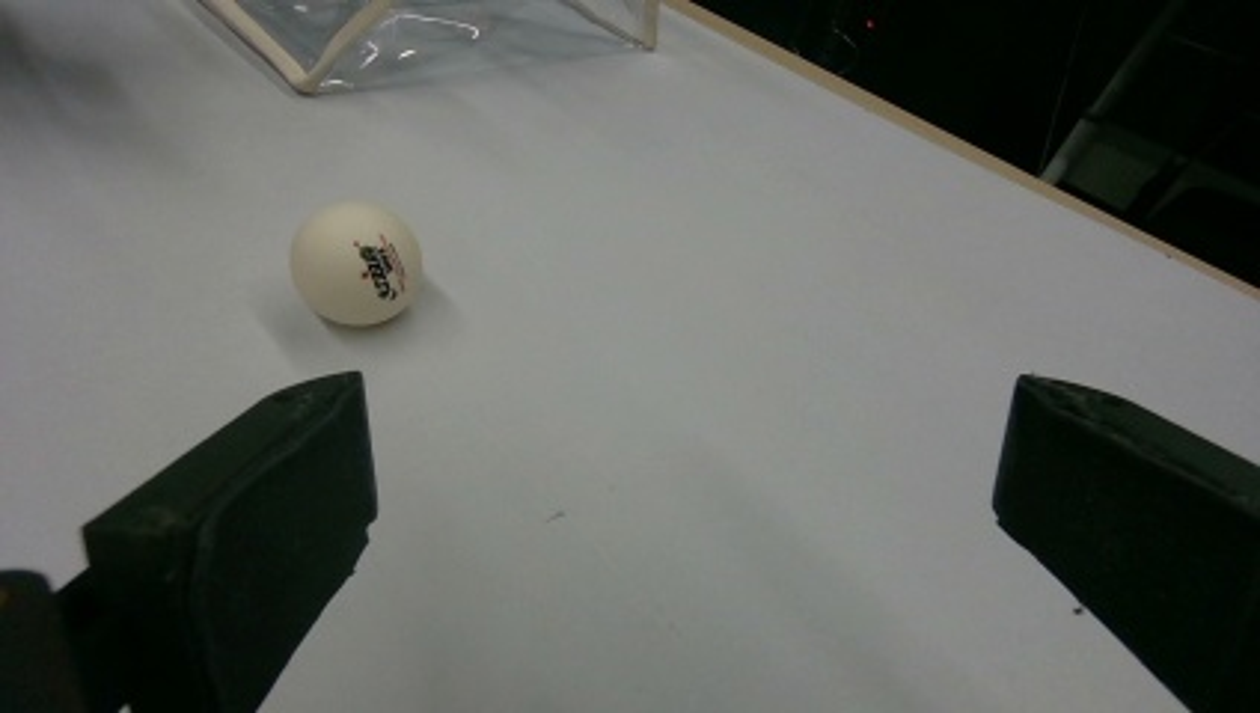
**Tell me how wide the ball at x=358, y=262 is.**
3.9 cm

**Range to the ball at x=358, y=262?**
19.0 cm

